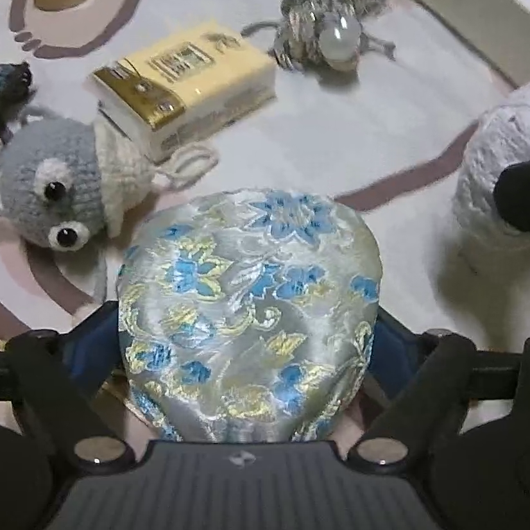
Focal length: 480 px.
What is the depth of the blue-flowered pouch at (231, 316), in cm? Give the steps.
Real size: about 7.1 cm
Endpoints: (119, 316), (375, 316)
Size in pixels = 375 - 119 = 256 px
Distance from the camera = focal length * real size / size in pixels = 480 * 7.1 / 256 = 13.3 cm
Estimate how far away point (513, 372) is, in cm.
8.3
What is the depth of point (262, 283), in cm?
13.1
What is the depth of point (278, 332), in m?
0.12
